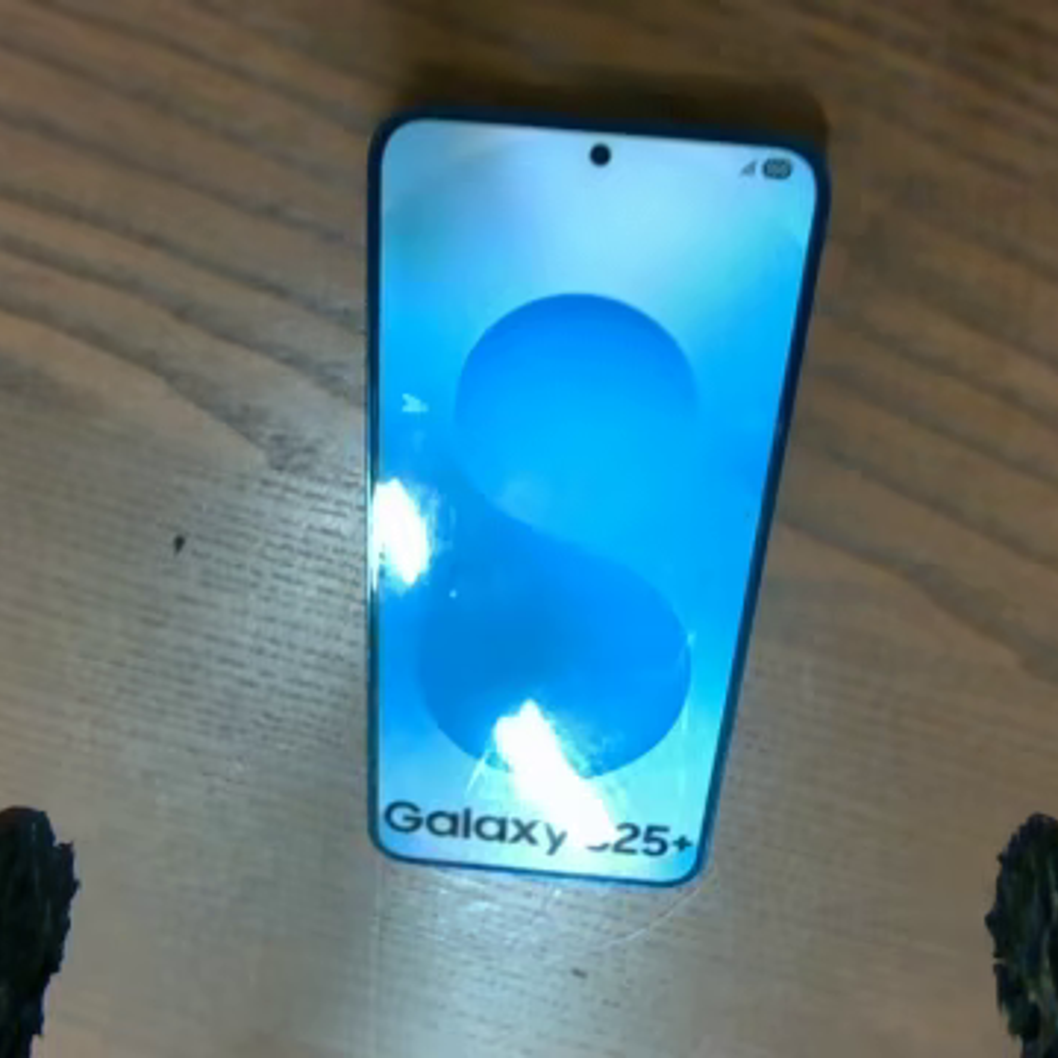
From the image, the width of the phone is estimated at 0.074 m.
The estimated depth of the phone from the camera is 0.159 m.
